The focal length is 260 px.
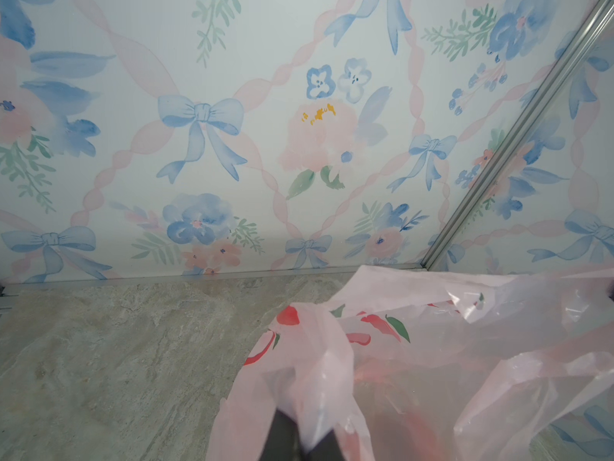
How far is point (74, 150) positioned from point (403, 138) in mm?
670

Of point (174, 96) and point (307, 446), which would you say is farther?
point (174, 96)

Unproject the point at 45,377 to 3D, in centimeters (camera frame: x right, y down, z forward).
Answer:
(-43.8, 22.9, 41.8)

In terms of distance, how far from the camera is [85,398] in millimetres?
412

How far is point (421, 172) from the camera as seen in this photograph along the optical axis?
2.372ft

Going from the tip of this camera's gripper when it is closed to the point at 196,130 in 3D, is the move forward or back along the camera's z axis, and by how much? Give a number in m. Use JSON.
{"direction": "forward", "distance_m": 0.388}

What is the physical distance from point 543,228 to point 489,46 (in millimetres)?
438

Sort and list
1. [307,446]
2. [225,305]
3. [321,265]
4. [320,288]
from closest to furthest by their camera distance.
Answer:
[307,446]
[225,305]
[320,288]
[321,265]

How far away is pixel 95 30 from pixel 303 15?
12.10 inches

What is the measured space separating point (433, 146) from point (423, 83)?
6.34 inches

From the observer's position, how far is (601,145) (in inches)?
23.00

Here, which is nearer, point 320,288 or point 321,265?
point 320,288

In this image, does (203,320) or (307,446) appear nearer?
(307,446)

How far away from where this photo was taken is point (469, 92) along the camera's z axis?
61.8 cm

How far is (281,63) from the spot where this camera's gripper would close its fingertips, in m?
0.499

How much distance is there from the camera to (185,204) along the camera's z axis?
556 millimetres

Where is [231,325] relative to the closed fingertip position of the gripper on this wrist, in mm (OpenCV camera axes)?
(-170, 148, 482)

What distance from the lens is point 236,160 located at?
53.8 centimetres

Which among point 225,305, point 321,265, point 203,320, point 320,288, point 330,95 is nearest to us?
point 330,95

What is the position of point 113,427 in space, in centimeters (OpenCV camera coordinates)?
(-30.6, 29.0, 39.4)

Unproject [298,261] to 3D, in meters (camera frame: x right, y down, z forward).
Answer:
(-0.027, 0.089, 0.774)

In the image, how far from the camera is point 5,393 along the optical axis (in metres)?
0.390

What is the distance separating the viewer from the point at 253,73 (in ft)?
1.503

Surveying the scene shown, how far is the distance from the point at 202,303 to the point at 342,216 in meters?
0.417

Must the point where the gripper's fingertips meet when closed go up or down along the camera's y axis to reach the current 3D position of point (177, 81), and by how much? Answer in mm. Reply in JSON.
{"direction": "up", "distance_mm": 283}

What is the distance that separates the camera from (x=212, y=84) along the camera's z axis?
448 millimetres

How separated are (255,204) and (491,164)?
69.5cm
